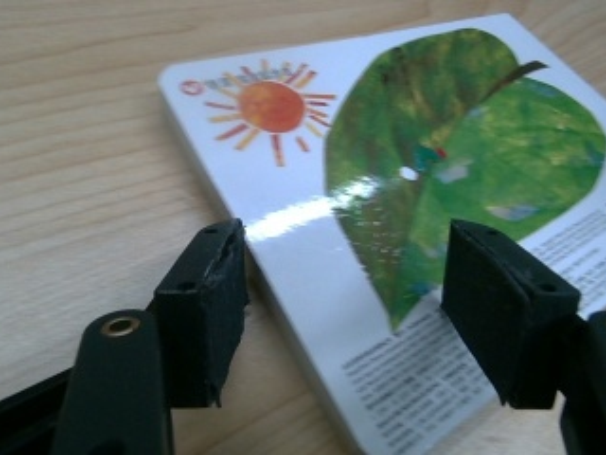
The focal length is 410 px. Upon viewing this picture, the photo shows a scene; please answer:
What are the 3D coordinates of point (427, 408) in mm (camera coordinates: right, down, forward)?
(26, 38, 86)

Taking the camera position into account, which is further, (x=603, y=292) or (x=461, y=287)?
(x=603, y=292)

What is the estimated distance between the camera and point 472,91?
0.539 ft

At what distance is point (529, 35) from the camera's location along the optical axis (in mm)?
197

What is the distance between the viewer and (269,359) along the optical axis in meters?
0.101

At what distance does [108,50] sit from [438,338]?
143mm

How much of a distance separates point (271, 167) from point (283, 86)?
0.130 feet

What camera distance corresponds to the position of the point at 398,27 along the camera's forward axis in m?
0.202

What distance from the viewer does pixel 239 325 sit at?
3.40 inches

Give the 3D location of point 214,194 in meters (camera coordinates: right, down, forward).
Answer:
(-0.022, -0.008, 0.104)

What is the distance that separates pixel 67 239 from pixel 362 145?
0.086 meters

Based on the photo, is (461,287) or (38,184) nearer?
(461,287)

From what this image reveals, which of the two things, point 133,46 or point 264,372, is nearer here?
point 264,372

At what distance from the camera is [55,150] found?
0.119 meters

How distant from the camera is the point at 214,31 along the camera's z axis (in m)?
0.165

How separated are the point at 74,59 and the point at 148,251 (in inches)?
3.09

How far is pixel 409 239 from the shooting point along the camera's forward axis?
0.106m

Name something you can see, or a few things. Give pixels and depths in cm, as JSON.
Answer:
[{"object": "book", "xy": [434, 143], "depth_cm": 13.6}]
